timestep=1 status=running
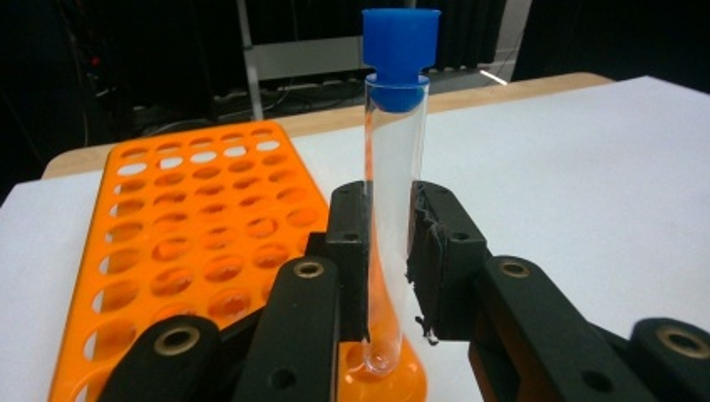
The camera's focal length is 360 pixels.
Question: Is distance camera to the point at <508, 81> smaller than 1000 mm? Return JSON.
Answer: {"value": false}

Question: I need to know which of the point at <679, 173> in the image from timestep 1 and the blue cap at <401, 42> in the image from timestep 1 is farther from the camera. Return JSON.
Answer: {"value": "point at <679, 173> in the image from timestep 1"}

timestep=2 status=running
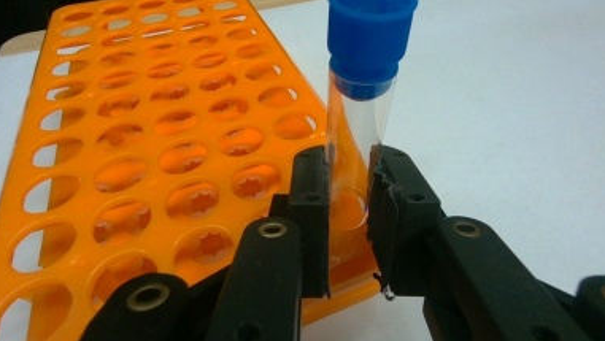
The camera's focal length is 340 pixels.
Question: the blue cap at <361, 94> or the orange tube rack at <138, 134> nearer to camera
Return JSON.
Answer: {"value": "blue cap"}

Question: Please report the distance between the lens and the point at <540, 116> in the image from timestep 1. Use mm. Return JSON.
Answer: {"value_mm": 431}

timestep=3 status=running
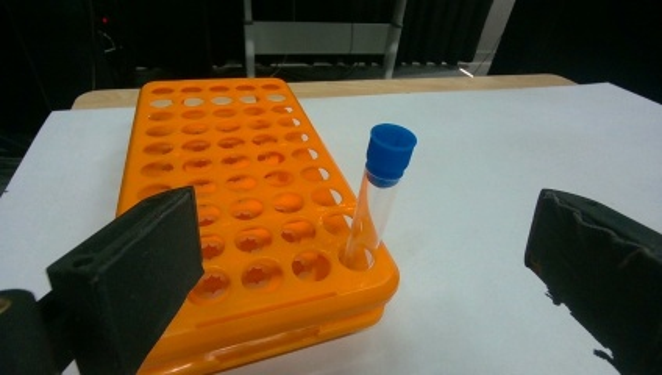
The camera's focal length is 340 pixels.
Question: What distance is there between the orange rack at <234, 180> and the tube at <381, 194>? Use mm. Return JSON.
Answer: {"value_mm": 104}

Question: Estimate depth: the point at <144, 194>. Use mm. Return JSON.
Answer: {"value_mm": 184}

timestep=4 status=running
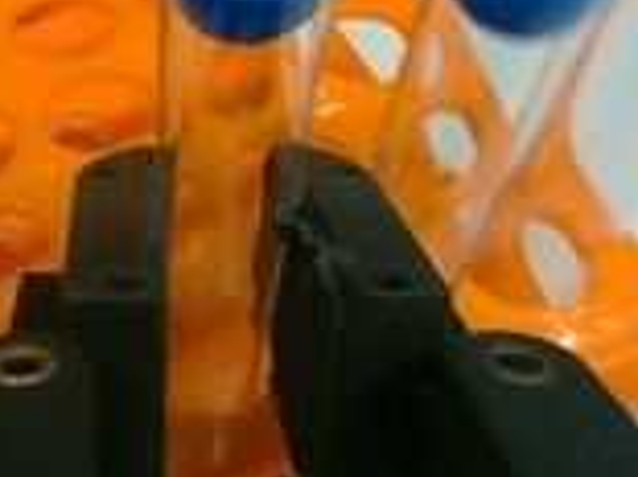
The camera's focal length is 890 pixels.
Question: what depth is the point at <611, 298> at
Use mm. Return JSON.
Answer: {"value_mm": 124}

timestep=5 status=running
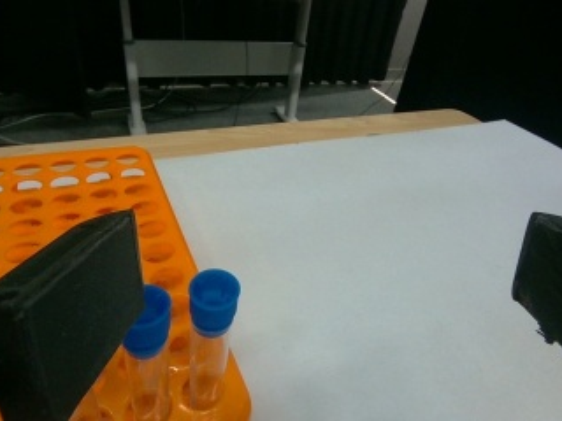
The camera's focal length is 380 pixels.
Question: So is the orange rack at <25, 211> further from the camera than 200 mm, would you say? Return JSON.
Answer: {"value": true}

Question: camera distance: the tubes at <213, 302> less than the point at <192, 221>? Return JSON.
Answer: {"value": true}

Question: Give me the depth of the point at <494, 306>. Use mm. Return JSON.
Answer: {"value_mm": 288}

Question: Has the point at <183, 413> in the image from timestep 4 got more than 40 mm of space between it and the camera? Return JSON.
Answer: {"value": true}

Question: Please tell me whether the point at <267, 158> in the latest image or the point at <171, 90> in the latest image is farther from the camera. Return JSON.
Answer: {"value": "point at <171, 90> in the latest image"}

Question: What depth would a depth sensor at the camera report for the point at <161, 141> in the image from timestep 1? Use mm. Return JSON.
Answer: {"value_mm": 269}

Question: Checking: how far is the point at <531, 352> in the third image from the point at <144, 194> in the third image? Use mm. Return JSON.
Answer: {"value_mm": 228}

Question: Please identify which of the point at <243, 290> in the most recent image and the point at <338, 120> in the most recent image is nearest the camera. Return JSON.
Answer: {"value": "point at <243, 290> in the most recent image"}

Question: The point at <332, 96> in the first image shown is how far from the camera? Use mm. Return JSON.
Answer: {"value_mm": 2088}

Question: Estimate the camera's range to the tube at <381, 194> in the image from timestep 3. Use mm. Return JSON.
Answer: {"value_mm": 130}

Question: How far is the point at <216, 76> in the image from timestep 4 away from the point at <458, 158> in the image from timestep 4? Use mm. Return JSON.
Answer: {"value_mm": 29}

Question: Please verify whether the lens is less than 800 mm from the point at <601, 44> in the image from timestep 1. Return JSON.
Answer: {"value": false}

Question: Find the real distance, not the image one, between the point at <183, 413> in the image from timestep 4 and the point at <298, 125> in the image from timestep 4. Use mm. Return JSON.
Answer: {"value_mm": 33}

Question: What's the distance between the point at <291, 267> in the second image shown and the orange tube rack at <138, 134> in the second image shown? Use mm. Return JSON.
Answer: {"value_mm": 112}

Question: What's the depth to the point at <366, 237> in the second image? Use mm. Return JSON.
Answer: {"value_mm": 92}

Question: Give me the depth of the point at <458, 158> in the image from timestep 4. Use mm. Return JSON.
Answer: {"value_mm": 91}

